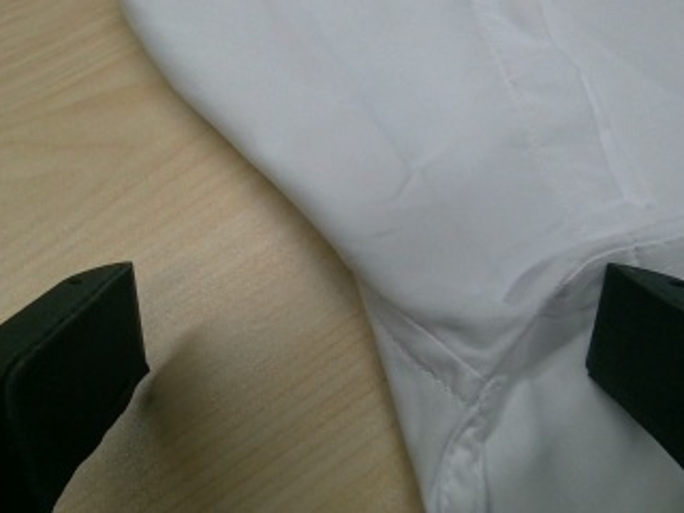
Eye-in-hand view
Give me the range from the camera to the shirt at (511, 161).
Depth: 0.105 m.

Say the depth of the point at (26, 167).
0.122 m from the camera.

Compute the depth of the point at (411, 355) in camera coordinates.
It's about 0.088 m away.

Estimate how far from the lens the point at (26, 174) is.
The camera is 0.122 m from the point at (26, 174).

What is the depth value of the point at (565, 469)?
0.083 m, roughly.

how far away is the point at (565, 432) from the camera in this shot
I'd estimate 0.085 m.

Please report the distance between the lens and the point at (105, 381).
It's roughly 0.073 m from the lens.

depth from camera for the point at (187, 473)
Maybe 0.092 m.

